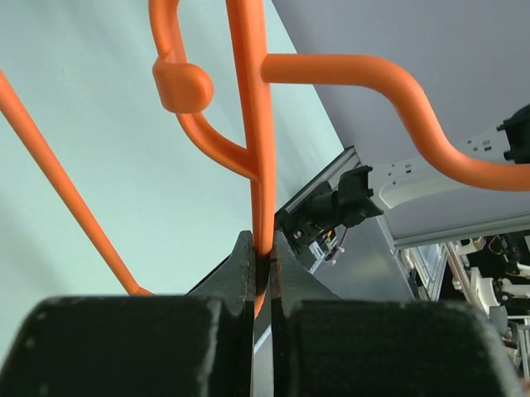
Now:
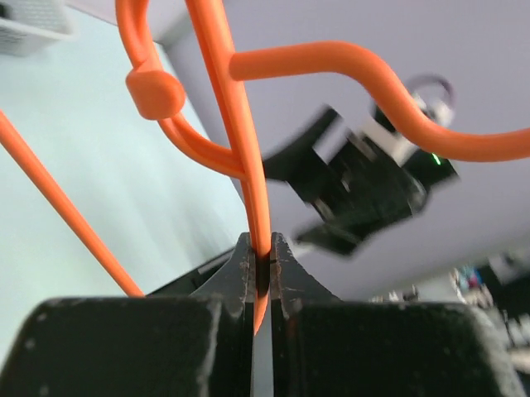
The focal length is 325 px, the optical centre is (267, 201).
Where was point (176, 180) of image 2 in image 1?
hidden
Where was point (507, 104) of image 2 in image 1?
out of view
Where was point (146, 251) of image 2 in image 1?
[229, 193]
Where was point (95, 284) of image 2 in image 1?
[179, 247]
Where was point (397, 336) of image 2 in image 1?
on the gripper
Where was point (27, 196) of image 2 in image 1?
[80, 140]
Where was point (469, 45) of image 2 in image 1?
out of view
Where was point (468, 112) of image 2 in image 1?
out of view
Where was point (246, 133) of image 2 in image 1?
moved
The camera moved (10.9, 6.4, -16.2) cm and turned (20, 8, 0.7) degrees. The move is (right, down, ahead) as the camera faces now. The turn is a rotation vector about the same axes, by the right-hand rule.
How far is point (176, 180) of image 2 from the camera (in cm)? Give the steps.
In image 1: hidden, so can't triangulate
Depth by eye ≈ 80.7 cm
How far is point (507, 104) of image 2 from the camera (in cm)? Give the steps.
In image 1: out of view, so can't triangulate
Depth by eye ≈ 74.7 cm
